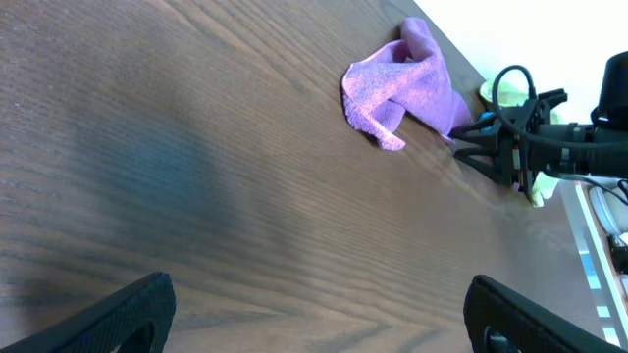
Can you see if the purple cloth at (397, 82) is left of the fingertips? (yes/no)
No

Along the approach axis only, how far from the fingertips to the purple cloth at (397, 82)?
0.268 m

